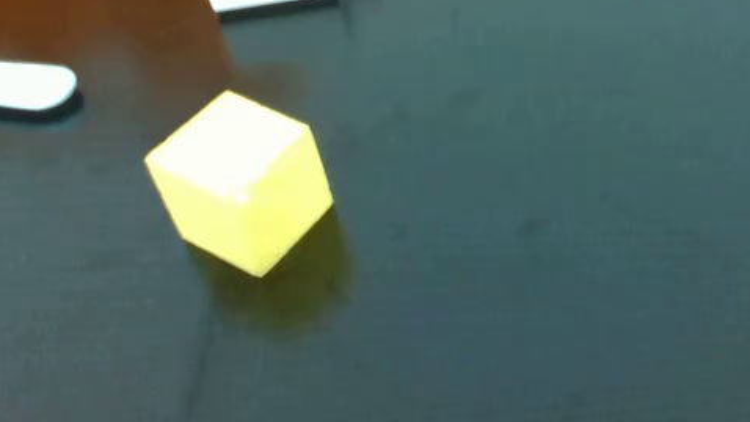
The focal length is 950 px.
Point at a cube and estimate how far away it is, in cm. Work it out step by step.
Pixel: (239, 173)
Edge pixels: (186, 122), (300, 237)
Apparent size = √((300 - 186)² + (237 - 122)²) = 162 px
Real size ≈ 5.0 cm
Depth = focal length · real size / apparent size = 950 · 5.0 / 162 = 29.3 cm
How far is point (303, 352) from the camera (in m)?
0.270
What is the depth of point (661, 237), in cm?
28.7
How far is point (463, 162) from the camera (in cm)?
31.9
